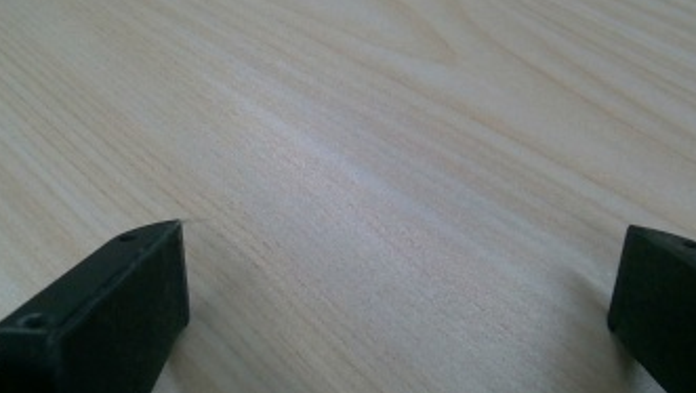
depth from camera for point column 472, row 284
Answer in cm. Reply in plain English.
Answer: The camera is separated from point column 472, row 284 by 10.2 centimeters.
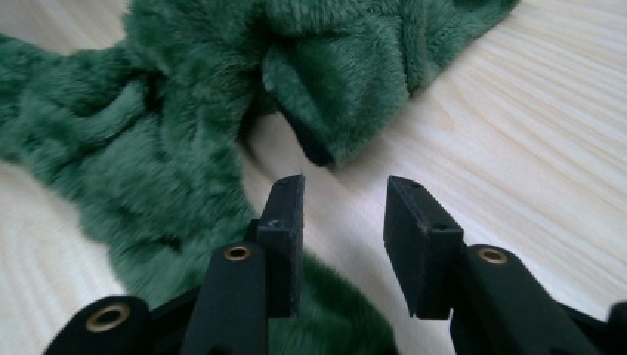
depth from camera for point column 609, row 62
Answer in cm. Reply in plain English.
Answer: The camera is separated from point column 609, row 62 by 15.9 centimeters.
